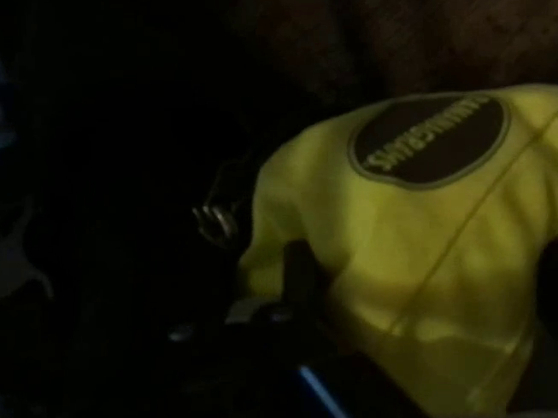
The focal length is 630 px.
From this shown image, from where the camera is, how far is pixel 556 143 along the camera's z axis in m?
0.14

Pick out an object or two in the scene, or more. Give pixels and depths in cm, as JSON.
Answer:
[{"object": "yellow banana plush toy", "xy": [425, 244], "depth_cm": 13.7}]

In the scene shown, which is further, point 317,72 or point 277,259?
point 317,72

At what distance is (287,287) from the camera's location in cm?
14.1

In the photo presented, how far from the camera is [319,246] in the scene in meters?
0.15

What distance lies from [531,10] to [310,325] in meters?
0.12

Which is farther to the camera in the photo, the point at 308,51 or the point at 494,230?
the point at 308,51

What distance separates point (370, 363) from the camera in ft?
0.32

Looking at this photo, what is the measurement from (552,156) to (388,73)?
8.3 centimetres

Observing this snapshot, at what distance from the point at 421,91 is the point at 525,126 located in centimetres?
7.2

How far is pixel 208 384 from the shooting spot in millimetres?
111

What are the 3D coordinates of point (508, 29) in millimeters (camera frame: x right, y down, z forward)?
(69, -54, 186)

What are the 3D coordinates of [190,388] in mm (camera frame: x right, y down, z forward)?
(-15, 30, 106)

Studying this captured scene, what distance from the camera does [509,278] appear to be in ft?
0.45

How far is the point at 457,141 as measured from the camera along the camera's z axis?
0.478 ft

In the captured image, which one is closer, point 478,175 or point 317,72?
point 478,175

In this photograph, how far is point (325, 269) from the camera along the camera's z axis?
5.74 inches

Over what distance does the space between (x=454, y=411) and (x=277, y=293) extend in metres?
0.05
